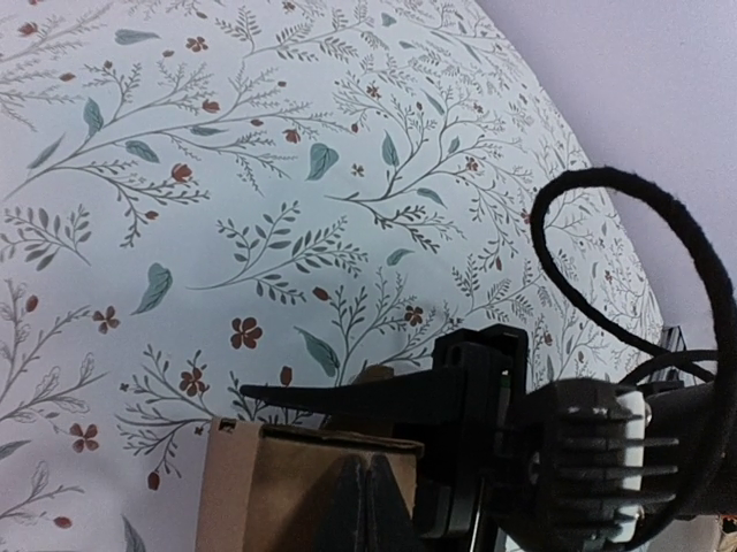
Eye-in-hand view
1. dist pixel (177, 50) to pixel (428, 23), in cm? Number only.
30.7
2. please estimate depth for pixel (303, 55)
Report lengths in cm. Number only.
27.1
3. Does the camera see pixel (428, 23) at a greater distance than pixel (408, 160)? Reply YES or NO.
YES
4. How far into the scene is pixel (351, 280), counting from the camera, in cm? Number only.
22.7
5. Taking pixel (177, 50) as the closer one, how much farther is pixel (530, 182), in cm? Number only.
16.1
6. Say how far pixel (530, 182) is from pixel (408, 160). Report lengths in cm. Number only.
16.6
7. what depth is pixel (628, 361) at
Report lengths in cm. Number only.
37.9
